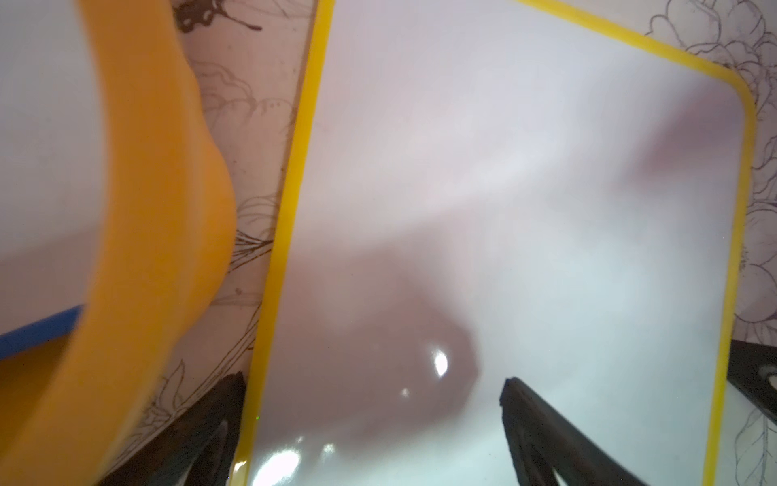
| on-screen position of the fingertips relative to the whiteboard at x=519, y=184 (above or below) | below |
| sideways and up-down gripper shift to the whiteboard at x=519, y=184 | right by 57 millimeters and up by 57 millimeters |
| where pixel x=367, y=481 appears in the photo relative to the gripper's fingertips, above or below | below |
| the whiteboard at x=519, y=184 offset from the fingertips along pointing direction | 43 millimeters |
